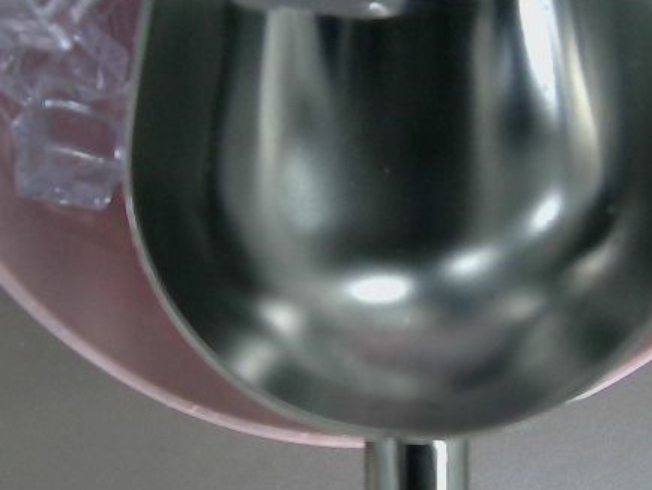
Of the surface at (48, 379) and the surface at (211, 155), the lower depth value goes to the surface at (211, 155).
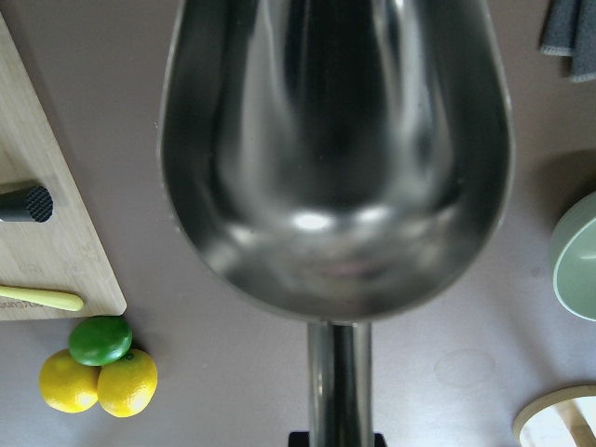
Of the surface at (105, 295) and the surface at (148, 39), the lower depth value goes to the surface at (148, 39).
